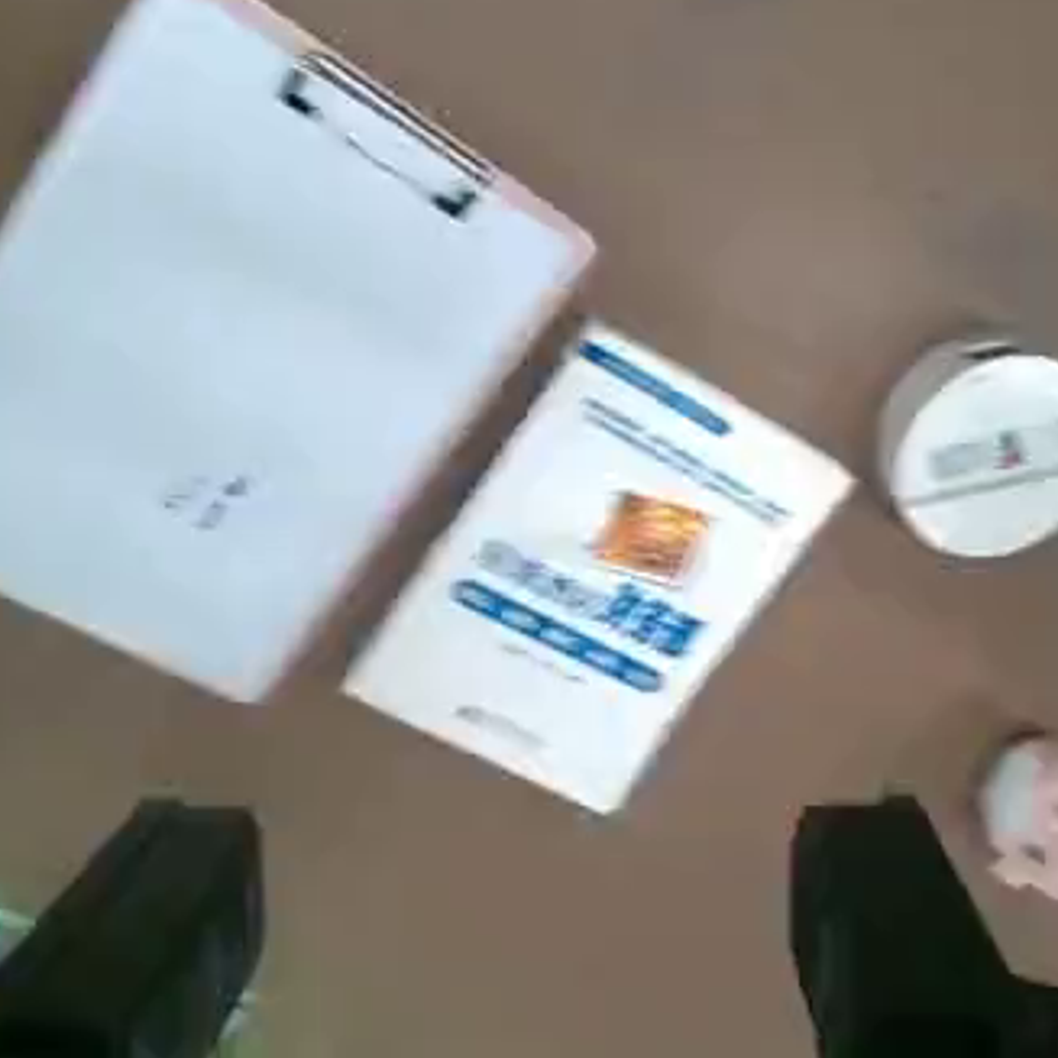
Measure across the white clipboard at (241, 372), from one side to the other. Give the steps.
True size ≈ 22.1 cm
Edge pixels: (0, 230), (423, 480)
Apparent size = √((423 − 0)² + (480 − 230)²) = 491 px
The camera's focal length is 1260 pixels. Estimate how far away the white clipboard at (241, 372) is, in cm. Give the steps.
Distance = focal length × true size / apparent size = 1260 × 22.1 / 491 = 56.7 cm
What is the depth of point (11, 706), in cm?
63.7
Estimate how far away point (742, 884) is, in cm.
79.0
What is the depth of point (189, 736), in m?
0.665
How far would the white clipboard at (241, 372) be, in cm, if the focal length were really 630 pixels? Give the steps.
Distance = focal length × true size / apparent size = 630 × 22.1 / 491 = 28.4 cm
